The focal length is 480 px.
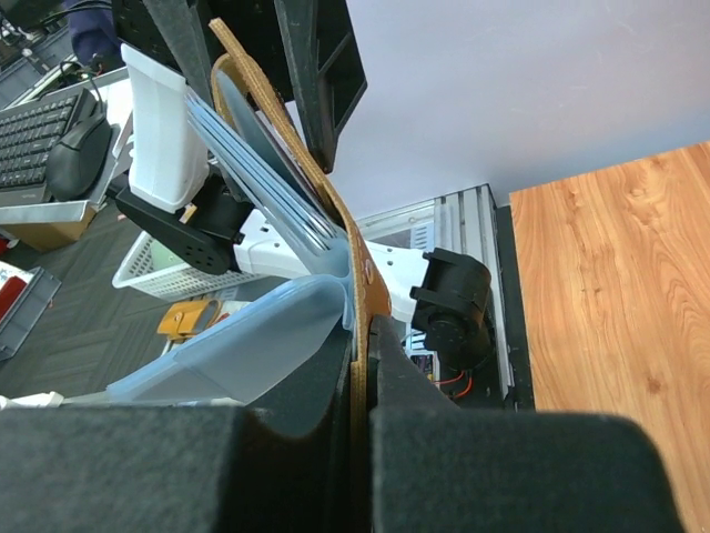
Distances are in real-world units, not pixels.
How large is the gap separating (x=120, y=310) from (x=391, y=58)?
262.0cm

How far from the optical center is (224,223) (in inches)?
19.26

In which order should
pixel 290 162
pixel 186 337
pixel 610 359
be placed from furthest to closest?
pixel 186 337
pixel 610 359
pixel 290 162

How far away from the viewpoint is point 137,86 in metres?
0.358

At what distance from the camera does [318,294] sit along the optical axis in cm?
12.0

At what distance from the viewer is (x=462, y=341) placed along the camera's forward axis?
470 mm

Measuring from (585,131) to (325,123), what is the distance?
607 mm

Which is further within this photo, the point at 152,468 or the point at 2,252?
the point at 2,252

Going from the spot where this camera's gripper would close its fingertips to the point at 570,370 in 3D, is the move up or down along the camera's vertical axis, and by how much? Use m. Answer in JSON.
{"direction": "down", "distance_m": 0.092}

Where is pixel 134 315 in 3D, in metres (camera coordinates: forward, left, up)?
(2.685, 1.197, -0.270)

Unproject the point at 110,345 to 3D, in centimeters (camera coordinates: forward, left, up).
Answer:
(259.2, 128.2, -41.7)

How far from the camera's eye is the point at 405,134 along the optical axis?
708 millimetres

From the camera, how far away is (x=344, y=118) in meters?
0.211

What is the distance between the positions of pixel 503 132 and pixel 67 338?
2953 millimetres

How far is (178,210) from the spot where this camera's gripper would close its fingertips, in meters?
0.376

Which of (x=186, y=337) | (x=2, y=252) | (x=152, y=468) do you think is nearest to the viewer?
(x=152, y=468)

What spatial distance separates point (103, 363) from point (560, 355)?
8.313 ft

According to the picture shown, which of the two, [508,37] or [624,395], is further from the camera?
[508,37]

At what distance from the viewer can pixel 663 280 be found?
1.669 feet

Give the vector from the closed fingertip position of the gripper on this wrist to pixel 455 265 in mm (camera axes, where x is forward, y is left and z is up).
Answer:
(325, -97, 19)

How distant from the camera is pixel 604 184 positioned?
64.1cm

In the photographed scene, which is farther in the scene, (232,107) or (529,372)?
(529,372)

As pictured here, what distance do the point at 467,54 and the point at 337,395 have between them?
0.621 metres

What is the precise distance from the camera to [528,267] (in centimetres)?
60.9

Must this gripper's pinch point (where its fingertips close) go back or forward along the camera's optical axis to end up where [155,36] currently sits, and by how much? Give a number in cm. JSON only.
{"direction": "forward", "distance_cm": 15.5}

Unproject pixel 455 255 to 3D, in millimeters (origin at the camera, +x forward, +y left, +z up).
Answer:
(481, -103, 11)

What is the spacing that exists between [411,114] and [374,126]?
0.057m
